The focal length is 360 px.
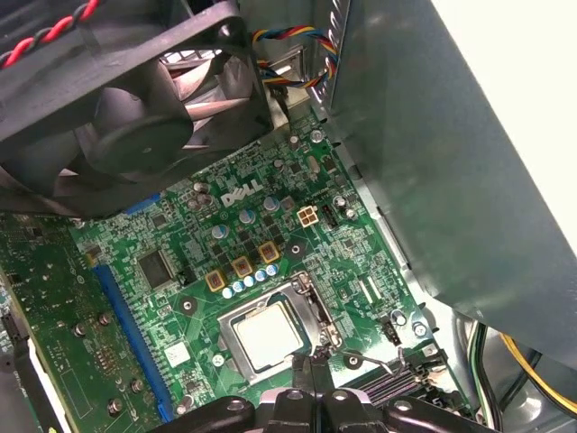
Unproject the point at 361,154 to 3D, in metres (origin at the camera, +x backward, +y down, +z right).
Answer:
(-0.201, -0.038, 0.042)

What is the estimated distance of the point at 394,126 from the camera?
0.136 meters

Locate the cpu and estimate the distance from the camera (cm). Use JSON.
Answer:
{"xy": [267, 335], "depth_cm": 21.2}

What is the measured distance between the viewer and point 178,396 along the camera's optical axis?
21.8 cm

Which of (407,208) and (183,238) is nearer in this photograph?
(407,208)

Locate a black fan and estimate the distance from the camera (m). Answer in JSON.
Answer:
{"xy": [135, 99], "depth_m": 0.109}

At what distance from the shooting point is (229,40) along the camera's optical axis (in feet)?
0.283

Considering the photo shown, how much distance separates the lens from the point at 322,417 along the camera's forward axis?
0.103 metres

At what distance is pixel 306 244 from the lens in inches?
8.60

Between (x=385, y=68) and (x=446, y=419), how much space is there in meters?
0.105

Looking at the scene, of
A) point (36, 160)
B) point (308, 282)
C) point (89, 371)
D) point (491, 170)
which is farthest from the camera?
point (308, 282)

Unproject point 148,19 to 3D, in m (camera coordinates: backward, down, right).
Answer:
(-0.082, -0.047, -0.032)

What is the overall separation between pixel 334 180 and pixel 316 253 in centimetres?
4.5

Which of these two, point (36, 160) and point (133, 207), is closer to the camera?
point (36, 160)

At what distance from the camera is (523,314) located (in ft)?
0.360

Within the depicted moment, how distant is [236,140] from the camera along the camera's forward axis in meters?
0.165

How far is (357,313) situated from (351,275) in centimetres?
2.3

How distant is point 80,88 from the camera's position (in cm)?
7.9

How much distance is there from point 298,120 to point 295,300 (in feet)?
0.361
